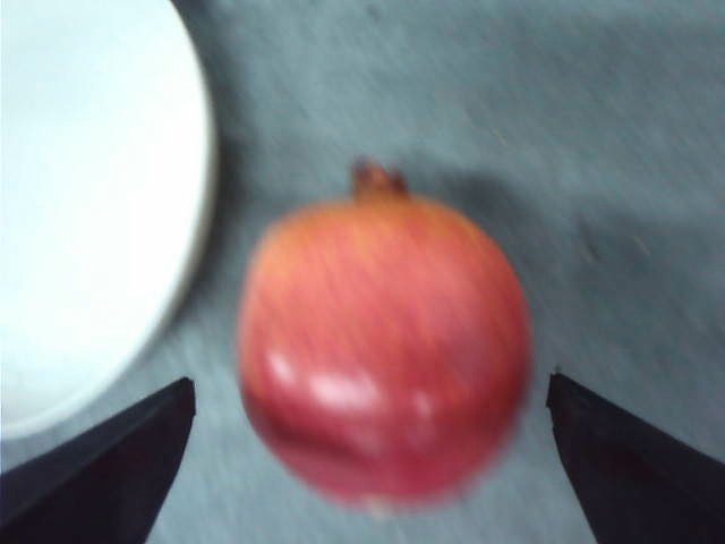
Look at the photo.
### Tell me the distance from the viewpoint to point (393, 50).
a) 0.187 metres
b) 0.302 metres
a

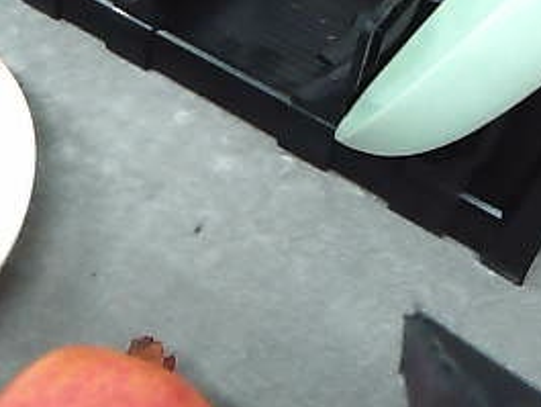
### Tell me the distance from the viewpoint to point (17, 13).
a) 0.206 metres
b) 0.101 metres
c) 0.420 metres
c

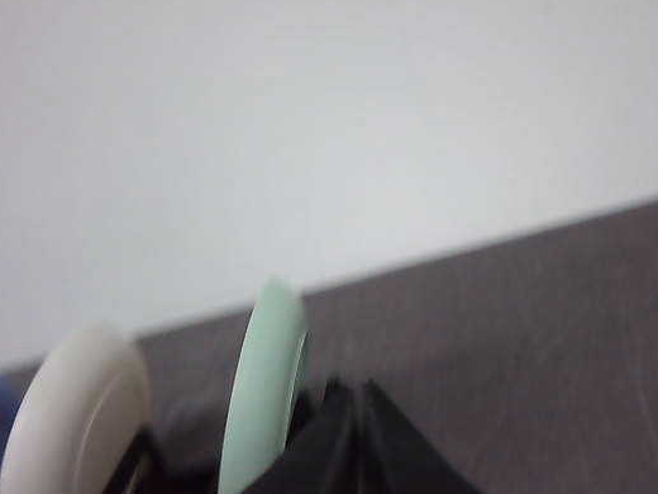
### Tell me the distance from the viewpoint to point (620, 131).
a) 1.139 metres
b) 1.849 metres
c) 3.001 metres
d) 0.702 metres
d

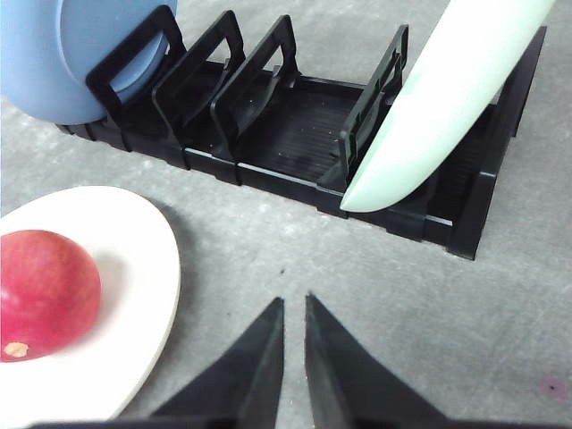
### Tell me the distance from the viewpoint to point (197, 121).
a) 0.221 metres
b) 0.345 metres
b

